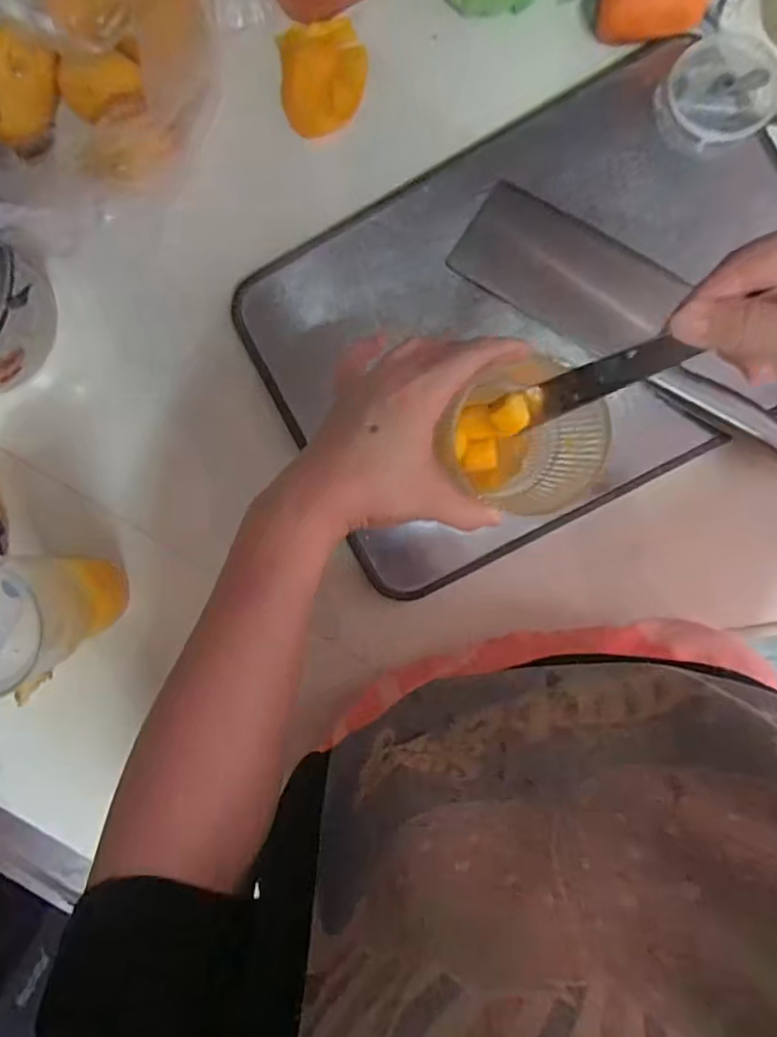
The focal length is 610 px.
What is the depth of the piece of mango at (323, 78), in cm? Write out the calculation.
Opposite edges: (323, 21), (323, 137)
True size ≈ 9.7 cm
Size in the image = 137 - 21 = 116 px
Depth = focal length * true size / size in the image = 610 * 9.7 / 116 = 51.0 cm
